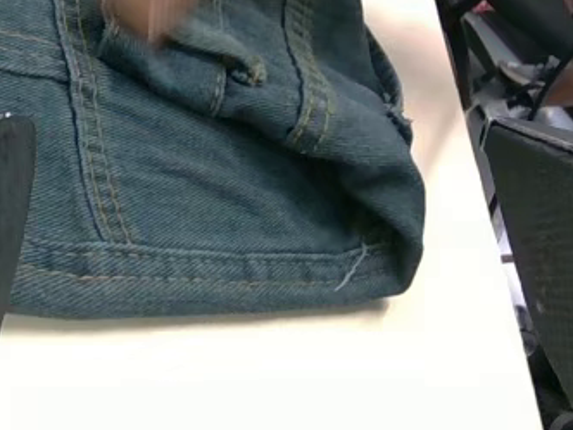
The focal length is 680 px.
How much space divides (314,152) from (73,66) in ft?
0.277

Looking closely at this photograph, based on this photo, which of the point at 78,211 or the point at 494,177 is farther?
the point at 78,211

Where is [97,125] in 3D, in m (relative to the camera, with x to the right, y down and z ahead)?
(-0.053, -0.025, 0.184)

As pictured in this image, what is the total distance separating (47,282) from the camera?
0.158 meters

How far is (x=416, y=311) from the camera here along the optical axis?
251mm

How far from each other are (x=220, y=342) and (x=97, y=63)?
8.8cm

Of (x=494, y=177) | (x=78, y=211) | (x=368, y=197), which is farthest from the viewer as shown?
(x=368, y=197)

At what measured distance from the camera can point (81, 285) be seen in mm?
163

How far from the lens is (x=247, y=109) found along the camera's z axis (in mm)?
218

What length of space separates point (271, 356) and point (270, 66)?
3.80 inches

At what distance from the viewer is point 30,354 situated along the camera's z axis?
15.3 centimetres

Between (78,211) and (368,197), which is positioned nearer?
(78,211)

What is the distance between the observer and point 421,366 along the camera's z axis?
24.0 centimetres

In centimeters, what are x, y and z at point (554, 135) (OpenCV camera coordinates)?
(3.4, -1.0, 9.1)

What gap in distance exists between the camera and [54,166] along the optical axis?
6.73 inches

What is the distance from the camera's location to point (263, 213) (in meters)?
0.213

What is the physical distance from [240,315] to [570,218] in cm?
12.7

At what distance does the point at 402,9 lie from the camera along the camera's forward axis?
373mm

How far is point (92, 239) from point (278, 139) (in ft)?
0.264

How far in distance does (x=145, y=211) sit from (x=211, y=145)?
3.8cm

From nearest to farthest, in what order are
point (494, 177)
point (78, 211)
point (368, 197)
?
point (494, 177) → point (78, 211) → point (368, 197)

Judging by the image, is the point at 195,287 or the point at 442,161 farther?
the point at 442,161

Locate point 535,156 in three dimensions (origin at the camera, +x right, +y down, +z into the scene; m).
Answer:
(0.032, -0.008, 0.092)
